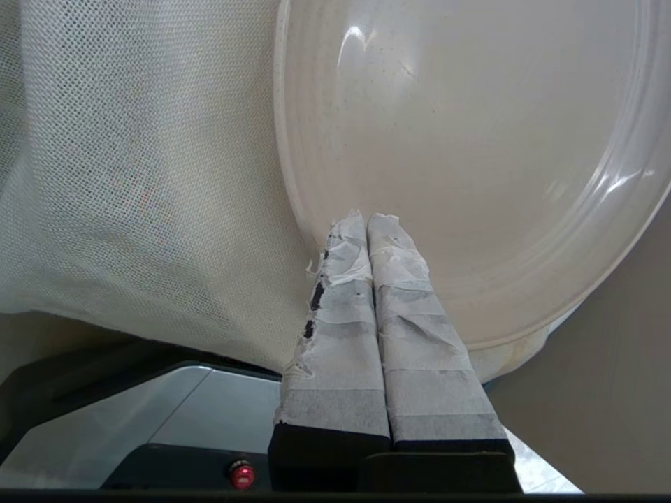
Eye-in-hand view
Camera-to-spot at 161,270 range, in inches? Digits only. 5.1
How far back is the spot at 523,42 relative to the spot at 94,247, as seen by the camera, in inches? Digits only. 2.3
Which has the larger depth value, the plate at 481,154 or the spot at 595,448? spot at 595,448
Compare the depth of the spot at 368,103 and the spot at 633,49. Which is farther? spot at 633,49
What's the depth to the spot at 94,354, in inches? Digits only. 19.5
